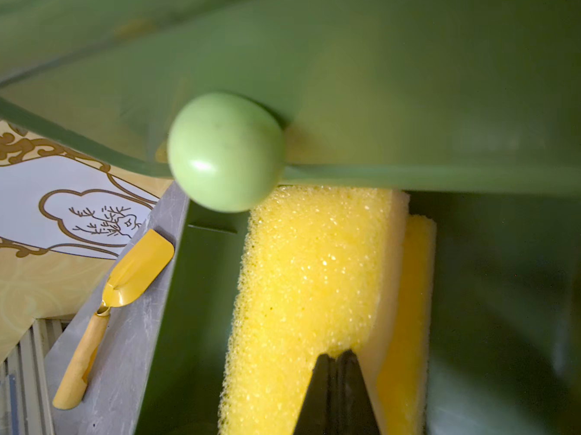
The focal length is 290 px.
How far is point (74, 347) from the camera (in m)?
0.378
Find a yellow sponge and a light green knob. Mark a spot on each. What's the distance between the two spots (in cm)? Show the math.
Yellow sponge: pixel (312, 292), depth ≈ 10.8 cm
Light green knob: pixel (225, 151), depth ≈ 5.4 cm
Gap in the image plane ≈ 4.2 cm
Depth gap = 10.8 − 5.4 = 5.4 cm
Straight-line distance = √(gap in the image plane² + depth gap²) = √(4.2² + 5.4²) = 6.8 cm
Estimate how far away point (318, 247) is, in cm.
11.1
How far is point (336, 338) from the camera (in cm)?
9.9
